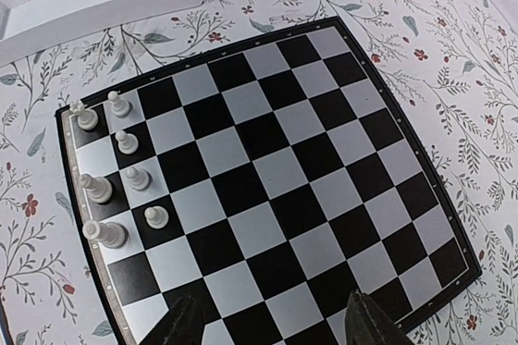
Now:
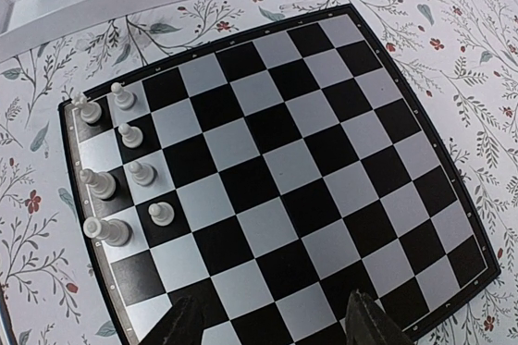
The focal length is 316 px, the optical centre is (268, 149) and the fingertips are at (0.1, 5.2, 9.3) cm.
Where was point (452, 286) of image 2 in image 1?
[434, 286]
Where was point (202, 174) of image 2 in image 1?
[195, 179]
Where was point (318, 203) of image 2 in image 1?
[305, 208]
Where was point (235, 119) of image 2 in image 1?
[226, 128]
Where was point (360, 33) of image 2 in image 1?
[346, 45]
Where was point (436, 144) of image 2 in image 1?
[418, 151]
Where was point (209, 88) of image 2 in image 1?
[202, 98]
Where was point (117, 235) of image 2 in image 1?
[113, 237]
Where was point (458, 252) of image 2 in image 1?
[439, 253]
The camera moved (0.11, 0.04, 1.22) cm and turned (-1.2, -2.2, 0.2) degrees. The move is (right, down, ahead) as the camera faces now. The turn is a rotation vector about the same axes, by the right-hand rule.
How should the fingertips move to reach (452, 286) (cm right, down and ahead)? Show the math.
Match in image 1: (434, 286)
Lens distortion: too large to triangulate
Depth ≈ 19.4 cm
Right of the camera ≈ 13.8 cm
Down from the camera ≈ 10.3 cm
From the fingertips = (right, down, depth) - fingertips = (13.8, 10.3, 19.4) - (0.1, 5.2, 9.3) = (13.7, 5.1, 10.1) cm
Between the fingers? no
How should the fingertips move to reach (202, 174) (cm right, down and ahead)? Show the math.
Match in image 1: (195, 179)
Lens distortion: small
Without the rotation = (195, 179) rotated by (1.2, 2.2, -0.2) degrees = (208, 172)
Parallax in x = 208 - 202 = 6 px, too small to triangulate
Depth ≈ 21.1 cm
Right of the camera = (x - centre x) · depth / focal length = (202 - 268) · 21.1 / 316 = -4.4 cm
Down from the camera = (y - centre y) · depth / focal length = (174 - 149) · 21.1 / 316 = 1.7 cm
From the fingertips = (right, down, depth) - fingertips = (-4.4, 1.7, 21.1) - (0.1, 5.2, 9.3) = (-4.5, -3.5, 11.8) cm
Between the fingers? no
